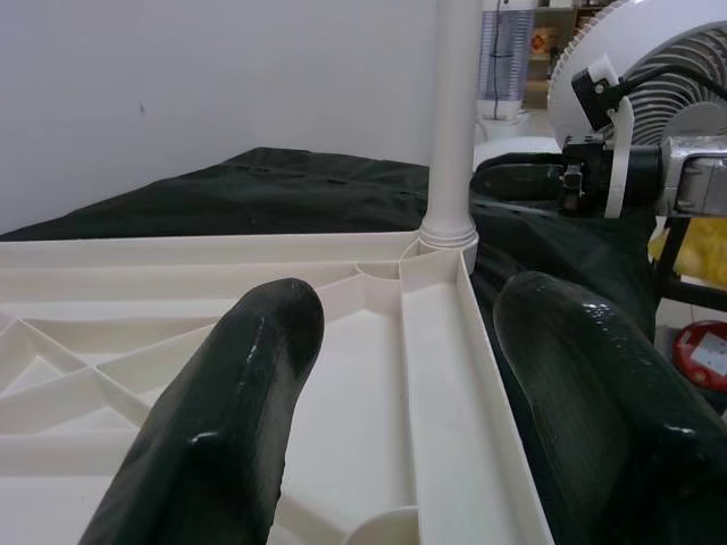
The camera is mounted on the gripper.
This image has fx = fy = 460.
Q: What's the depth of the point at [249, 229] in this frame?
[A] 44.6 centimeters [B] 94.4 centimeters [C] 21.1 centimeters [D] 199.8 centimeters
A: A
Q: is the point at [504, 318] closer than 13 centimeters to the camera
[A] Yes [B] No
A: A
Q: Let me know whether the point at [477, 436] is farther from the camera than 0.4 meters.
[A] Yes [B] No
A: B
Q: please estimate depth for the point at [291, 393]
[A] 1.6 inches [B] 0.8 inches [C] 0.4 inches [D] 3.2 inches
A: D
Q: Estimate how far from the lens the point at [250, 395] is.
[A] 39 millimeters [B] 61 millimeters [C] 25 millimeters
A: B
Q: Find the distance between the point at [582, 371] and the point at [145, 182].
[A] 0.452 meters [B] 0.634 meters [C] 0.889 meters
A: B
